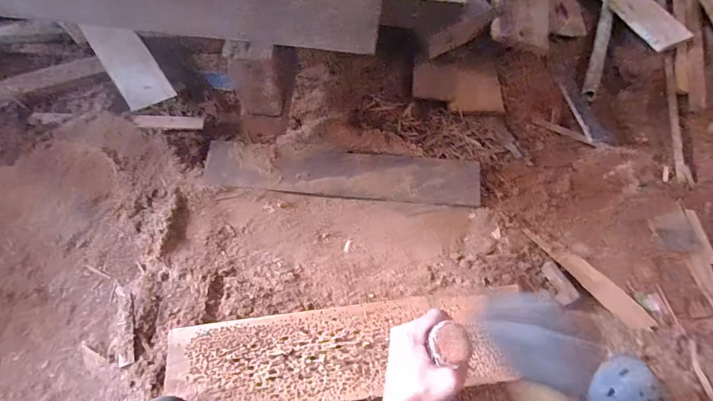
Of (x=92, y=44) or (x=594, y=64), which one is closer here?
(x=92, y=44)

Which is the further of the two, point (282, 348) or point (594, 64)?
point (594, 64)

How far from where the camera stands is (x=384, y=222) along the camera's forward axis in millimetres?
683

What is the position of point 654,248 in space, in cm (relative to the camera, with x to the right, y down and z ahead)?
(53.5, 8.6, 70.7)

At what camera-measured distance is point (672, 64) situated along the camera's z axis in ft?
2.895

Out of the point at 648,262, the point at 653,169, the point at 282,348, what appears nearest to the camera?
the point at 282,348

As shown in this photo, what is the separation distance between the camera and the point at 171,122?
2.377 ft

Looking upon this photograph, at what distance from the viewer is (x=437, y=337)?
0.352 m

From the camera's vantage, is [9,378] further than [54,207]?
No

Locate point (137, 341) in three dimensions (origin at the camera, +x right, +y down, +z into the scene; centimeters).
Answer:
(-32.3, 20.7, 57.8)

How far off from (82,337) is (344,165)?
1.597 ft

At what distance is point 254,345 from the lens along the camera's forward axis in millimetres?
536

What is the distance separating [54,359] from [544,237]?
80.3 centimetres

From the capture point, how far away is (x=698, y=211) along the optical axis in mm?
734

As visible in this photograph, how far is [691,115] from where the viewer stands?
2.696ft

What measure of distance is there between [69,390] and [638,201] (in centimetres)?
99.7

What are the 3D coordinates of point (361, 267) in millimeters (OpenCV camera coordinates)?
(8, 113, 658)

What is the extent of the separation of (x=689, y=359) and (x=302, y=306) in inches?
24.60

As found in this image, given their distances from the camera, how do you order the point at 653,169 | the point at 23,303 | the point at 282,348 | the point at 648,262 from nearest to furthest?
the point at 282,348 < the point at 23,303 < the point at 648,262 < the point at 653,169

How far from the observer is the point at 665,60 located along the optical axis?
2.835 ft

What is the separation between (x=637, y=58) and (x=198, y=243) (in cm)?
99.9

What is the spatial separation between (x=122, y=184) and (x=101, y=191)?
3.5cm

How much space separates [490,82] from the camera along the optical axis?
0.827 m
